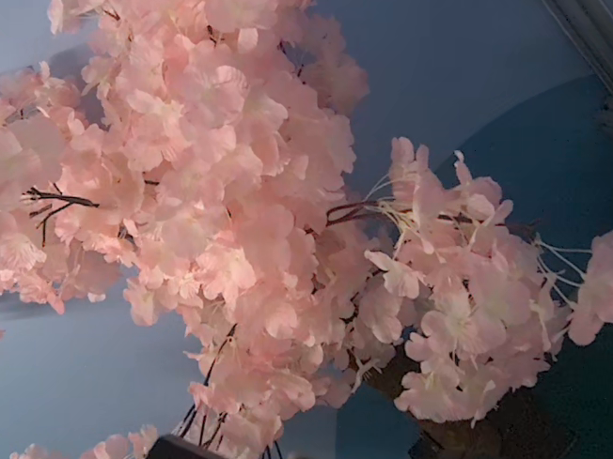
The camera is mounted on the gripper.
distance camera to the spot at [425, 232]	38.1 centimetres
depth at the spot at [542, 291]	37.6 centimetres
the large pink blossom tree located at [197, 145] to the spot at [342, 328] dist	22.0 centimetres
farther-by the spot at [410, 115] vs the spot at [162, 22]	30.2 centimetres
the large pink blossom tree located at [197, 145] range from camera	34.3 centimetres
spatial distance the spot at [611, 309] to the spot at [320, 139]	18.1 centimetres
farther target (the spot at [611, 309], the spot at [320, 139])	the spot at [320, 139]
